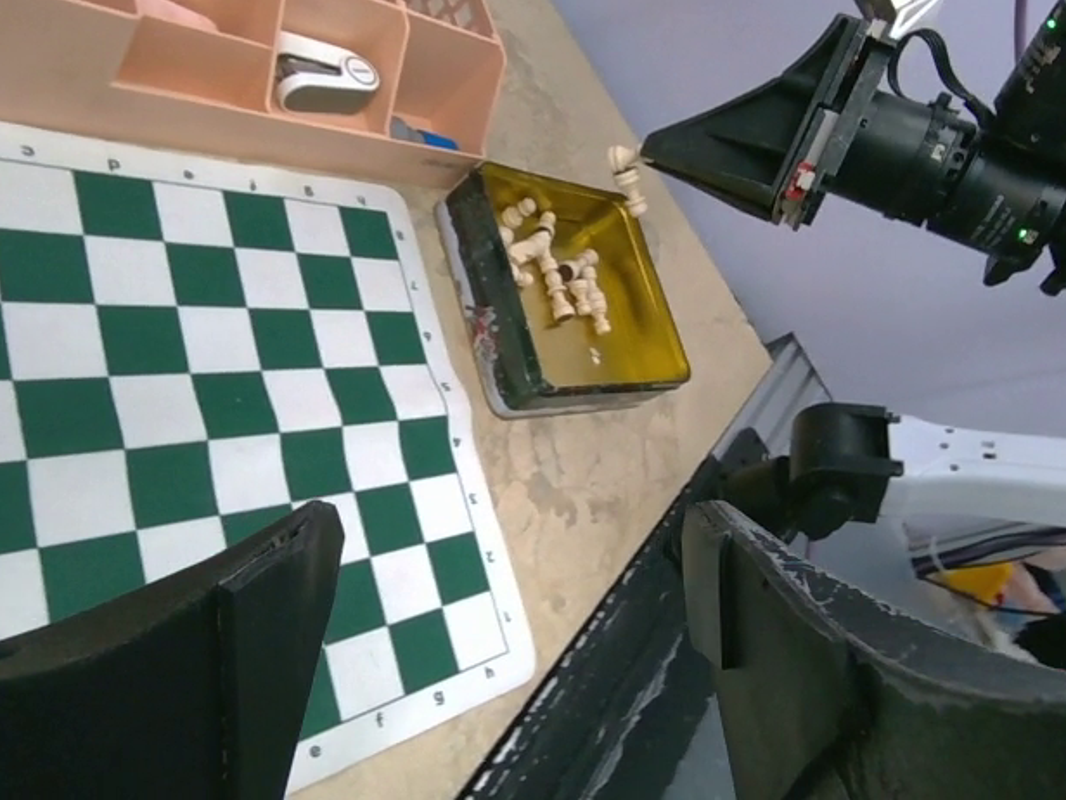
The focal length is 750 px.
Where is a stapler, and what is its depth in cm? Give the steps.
Location: (326, 80)
Edges: (317, 110), (333, 45)
Apparent size = √((333 - 317)² + (110 - 45)²) = 67 px
Real size ≈ 4.2 cm
Distance = focal length × real size / apparent size = 750 × 4.2 / 67 = 47.0 cm
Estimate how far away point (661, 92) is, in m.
0.807
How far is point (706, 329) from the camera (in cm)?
74.8
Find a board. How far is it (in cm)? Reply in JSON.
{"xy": [134, 362], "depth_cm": 35.2}
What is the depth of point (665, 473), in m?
0.614
